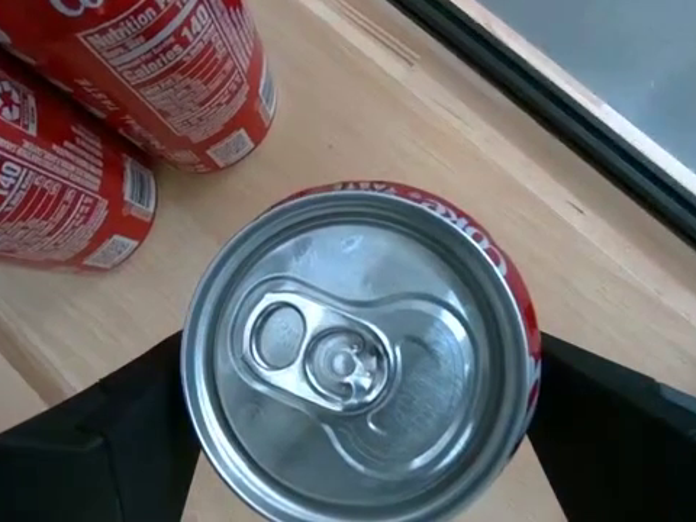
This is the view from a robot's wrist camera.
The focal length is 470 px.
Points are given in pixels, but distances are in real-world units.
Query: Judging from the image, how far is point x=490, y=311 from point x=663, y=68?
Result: I'd say 37.3 centimetres.
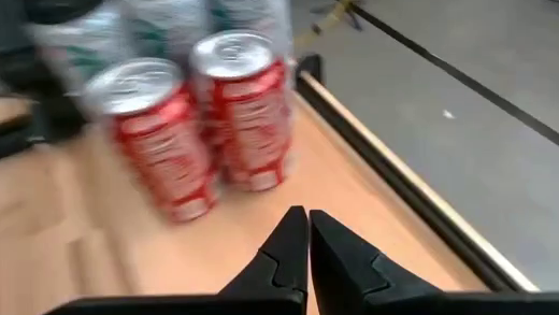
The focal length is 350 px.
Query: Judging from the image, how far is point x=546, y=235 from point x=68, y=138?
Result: I'd say 150.1 centimetres.
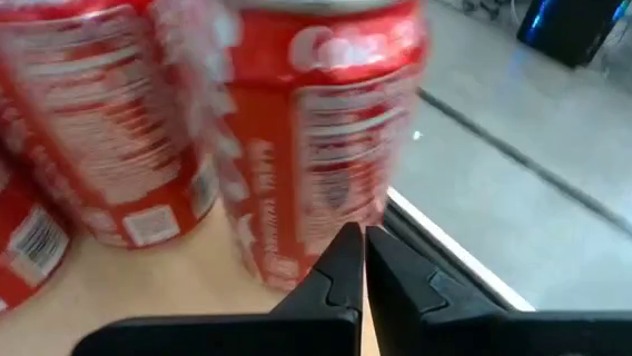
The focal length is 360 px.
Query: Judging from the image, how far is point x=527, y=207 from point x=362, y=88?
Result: I'd say 155.9 centimetres.
